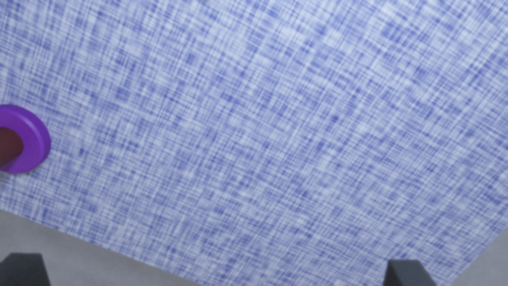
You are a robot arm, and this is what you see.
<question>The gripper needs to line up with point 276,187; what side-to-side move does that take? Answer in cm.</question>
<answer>4.4 centimeters right, more or less.</answer>
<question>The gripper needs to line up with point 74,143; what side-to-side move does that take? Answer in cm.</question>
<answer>22.8 centimeters left, more or less.</answer>
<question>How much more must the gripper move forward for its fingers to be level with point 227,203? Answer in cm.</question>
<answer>Point 227,203 is 32.3 centimeters ahead.</answer>
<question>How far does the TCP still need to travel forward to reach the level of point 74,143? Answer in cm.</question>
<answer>32.1 centimeters in the pointing direction.</answer>
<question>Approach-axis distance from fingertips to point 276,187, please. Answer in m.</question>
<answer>0.325 meters ahead.</answer>
